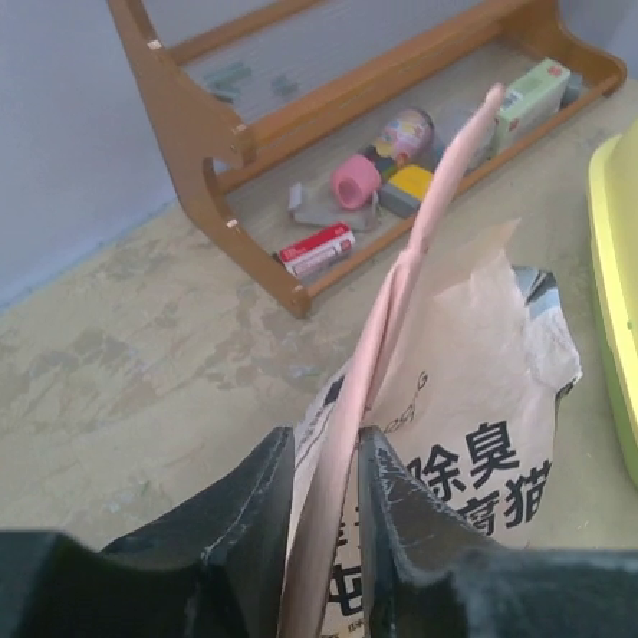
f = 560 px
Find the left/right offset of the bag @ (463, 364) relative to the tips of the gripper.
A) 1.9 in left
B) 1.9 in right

B

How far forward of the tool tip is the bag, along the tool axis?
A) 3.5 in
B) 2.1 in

B

